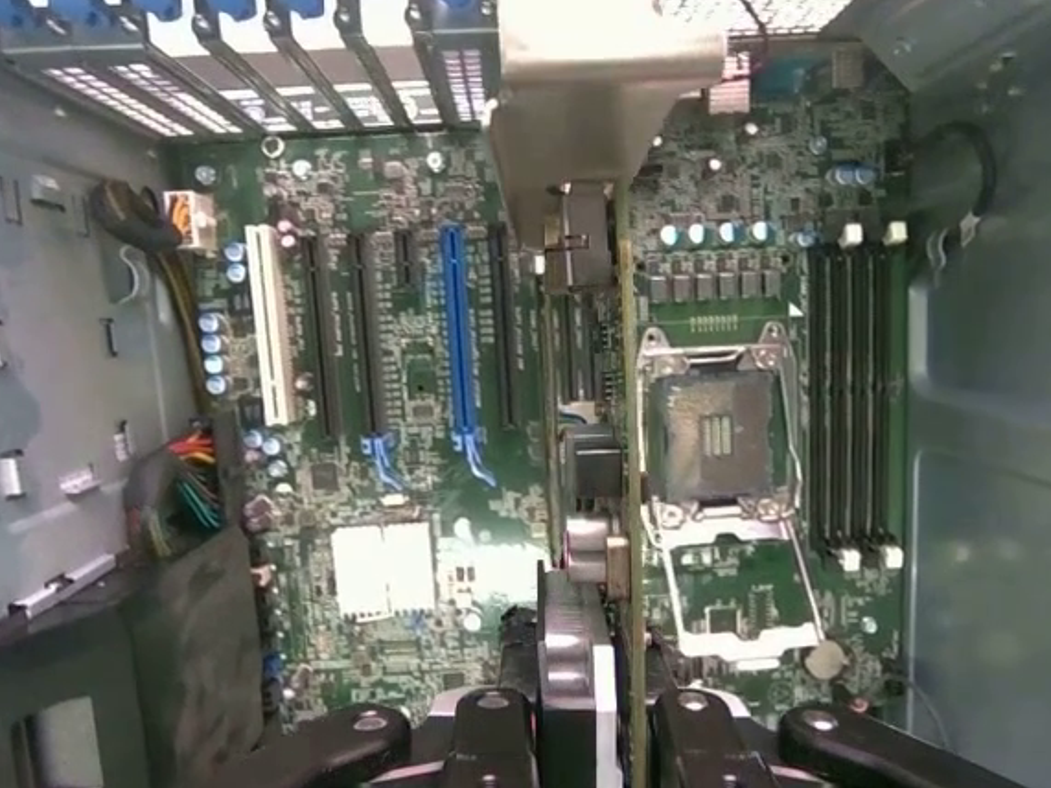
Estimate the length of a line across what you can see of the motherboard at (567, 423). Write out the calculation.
Actual size ~ 30.1 cm
Endpoints: (245, 452), (898, 394)
Size in pixels = sqrt((898 - 245)**2 + (452 - 394)**2) = 656 px
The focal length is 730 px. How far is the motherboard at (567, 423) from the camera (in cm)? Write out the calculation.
Distance = focal length * actual size / size in pixels = 730 * 30.1 / 656 = 33.5 cm
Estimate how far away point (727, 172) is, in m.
0.322
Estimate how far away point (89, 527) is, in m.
0.246
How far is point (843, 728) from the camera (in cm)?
9.8
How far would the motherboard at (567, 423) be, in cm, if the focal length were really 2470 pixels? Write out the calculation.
Distance = focal length * actual size / size in pixels = 2470 * 30.1 / 656 = 113.3 cm
